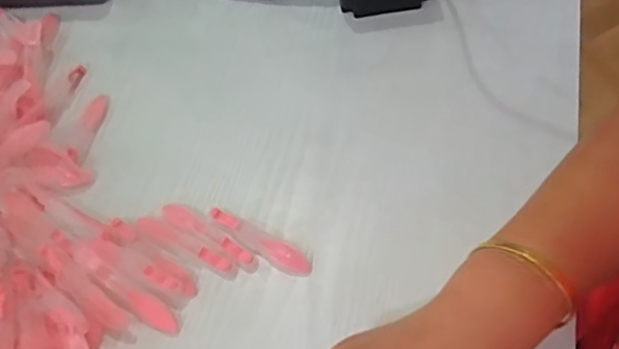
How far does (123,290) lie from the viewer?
0.384 m

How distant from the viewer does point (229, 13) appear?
514mm

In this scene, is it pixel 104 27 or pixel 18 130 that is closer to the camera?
pixel 18 130

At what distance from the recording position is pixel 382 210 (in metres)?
0.404

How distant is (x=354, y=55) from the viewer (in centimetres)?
47.7

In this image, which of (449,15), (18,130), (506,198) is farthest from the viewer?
(449,15)

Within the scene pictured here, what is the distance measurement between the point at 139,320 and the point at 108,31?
0.261m

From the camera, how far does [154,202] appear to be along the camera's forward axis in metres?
0.426

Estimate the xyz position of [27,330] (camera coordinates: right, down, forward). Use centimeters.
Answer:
(-16.0, 8.9, 36.6)

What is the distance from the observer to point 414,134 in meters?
0.436

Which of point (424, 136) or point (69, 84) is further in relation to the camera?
point (69, 84)

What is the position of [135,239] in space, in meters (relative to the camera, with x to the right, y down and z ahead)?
(-0.112, 0.042, 0.405)

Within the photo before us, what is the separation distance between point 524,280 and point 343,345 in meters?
0.095

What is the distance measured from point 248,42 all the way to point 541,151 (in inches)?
9.88

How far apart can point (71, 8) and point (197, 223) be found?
0.838 feet

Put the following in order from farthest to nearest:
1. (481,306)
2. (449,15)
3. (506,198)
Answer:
(449,15) > (506,198) > (481,306)

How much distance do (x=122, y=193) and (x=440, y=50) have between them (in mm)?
263

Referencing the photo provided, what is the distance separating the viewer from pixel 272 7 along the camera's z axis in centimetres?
51.1

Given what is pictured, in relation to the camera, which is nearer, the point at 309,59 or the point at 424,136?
the point at 424,136

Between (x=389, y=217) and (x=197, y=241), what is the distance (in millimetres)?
127

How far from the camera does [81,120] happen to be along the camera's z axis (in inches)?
18.52

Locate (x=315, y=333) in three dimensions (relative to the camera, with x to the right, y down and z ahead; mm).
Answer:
(5, 97, 370)

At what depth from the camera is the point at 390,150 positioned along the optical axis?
1.408 ft
